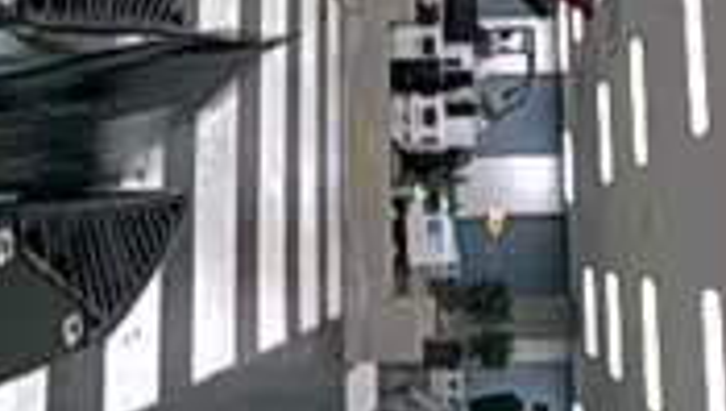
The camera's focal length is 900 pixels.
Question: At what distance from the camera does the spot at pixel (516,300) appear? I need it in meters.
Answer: 10.98 m.

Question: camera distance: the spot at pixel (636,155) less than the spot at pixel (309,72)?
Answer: No.

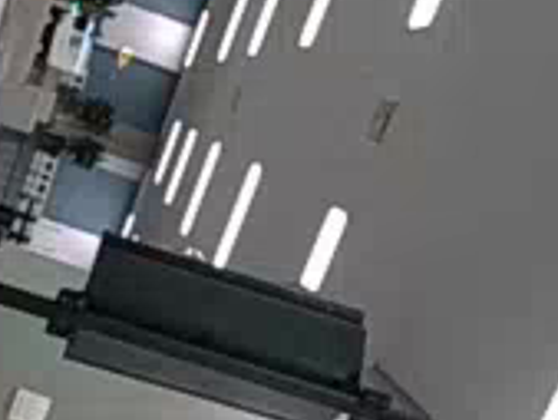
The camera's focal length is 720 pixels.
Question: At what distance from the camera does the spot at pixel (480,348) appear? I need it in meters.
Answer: 2.86 m.

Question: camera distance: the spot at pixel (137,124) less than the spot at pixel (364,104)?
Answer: No.

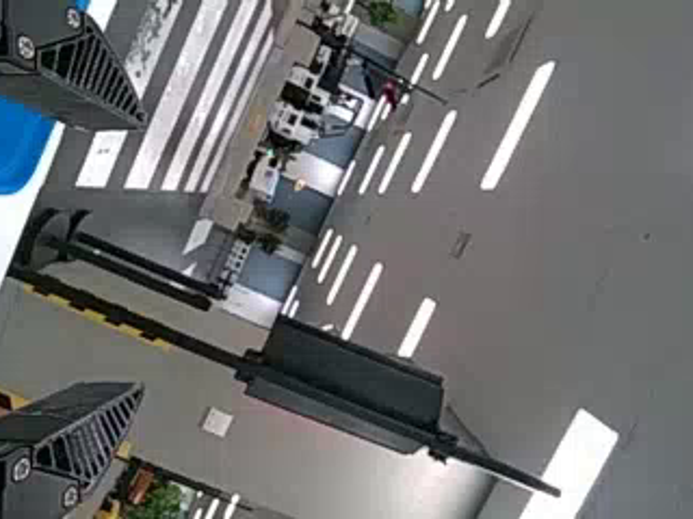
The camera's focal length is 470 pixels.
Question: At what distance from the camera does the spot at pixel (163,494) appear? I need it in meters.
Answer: 8.01 m.

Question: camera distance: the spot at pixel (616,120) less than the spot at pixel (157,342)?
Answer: No.

